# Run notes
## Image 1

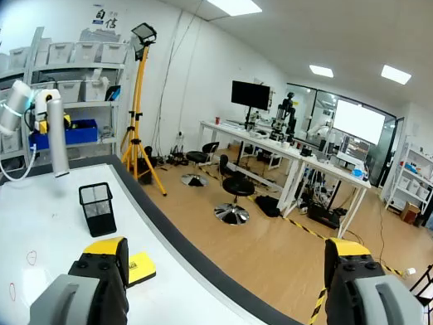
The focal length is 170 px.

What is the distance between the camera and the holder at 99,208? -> 0.301 metres
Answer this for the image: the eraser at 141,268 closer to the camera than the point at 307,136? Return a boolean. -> true
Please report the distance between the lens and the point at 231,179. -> 1.735 metres
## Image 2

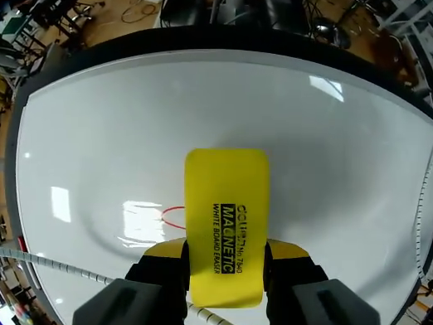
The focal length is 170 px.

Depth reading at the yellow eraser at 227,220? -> 0.090 metres
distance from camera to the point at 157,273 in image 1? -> 0.277 metres
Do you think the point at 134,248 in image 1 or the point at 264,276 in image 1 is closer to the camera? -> the point at 134,248 in image 1
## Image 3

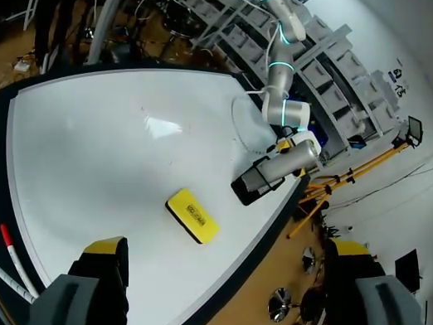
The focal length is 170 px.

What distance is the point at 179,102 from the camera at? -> 0.473 metres
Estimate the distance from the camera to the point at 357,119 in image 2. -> 0.138 metres
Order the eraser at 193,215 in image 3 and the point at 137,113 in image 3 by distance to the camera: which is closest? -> the eraser at 193,215 in image 3
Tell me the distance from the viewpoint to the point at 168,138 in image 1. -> 2.879 metres
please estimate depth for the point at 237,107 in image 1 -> 3.907 metres
